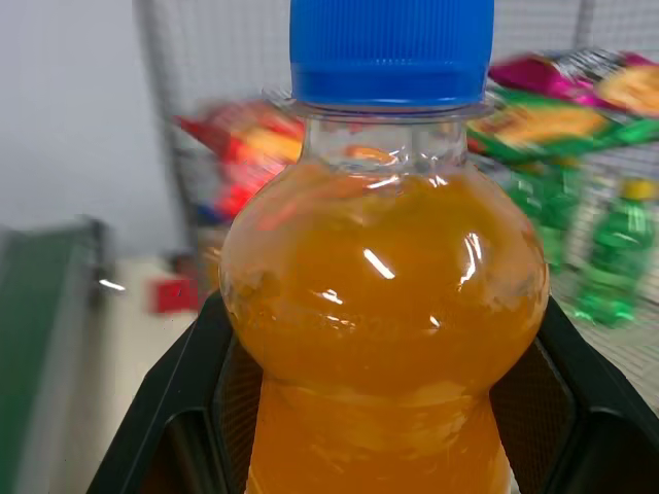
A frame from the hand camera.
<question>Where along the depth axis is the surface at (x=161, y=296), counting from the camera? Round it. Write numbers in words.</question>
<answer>fifty-two centimetres</answer>
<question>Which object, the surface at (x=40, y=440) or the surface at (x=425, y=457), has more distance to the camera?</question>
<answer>the surface at (x=40, y=440)</answer>
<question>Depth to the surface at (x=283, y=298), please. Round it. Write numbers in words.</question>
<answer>six centimetres</answer>
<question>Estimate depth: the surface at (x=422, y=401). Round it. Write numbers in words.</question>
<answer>seven centimetres</answer>
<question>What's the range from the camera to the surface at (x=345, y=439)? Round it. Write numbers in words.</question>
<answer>seven centimetres</answer>
